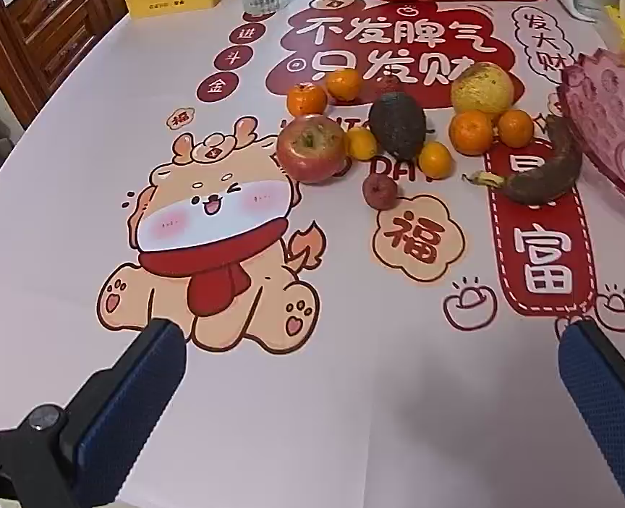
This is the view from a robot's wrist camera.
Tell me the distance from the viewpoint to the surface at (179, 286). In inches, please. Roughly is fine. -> The surface at (179, 286) sits about 15 inches away.
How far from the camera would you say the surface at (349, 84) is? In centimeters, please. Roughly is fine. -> Around 46 centimeters.
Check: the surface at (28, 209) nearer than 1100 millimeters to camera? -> yes
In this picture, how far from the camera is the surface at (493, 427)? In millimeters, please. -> Around 288 millimeters.
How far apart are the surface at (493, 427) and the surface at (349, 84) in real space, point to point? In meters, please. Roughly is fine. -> 0.37 meters
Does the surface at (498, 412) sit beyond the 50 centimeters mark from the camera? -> no
